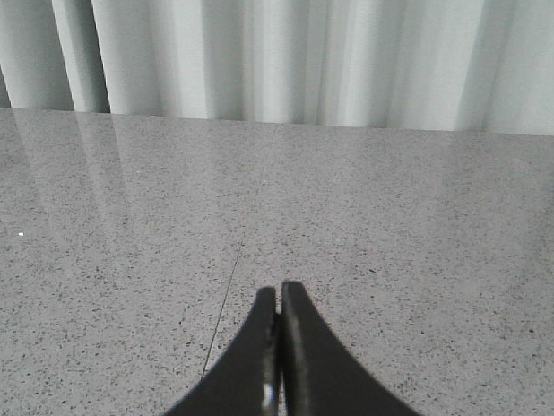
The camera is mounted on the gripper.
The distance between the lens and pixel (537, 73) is 0.651 m.
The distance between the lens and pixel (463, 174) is 0.562 m.
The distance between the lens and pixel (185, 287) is 0.373 m.
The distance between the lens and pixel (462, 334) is 0.336 m.
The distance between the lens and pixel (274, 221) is 0.462 m.
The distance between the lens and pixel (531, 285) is 0.386 m.
